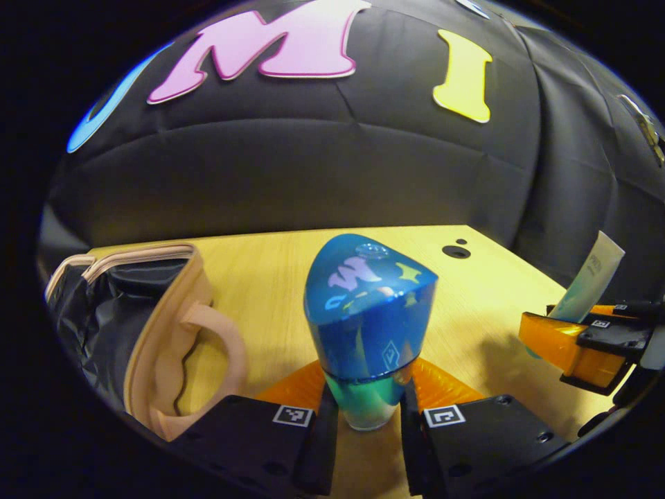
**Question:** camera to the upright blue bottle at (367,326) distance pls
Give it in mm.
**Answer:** 55

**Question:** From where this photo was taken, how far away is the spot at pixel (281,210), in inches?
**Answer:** 16.0

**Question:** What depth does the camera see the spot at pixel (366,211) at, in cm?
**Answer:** 43.3

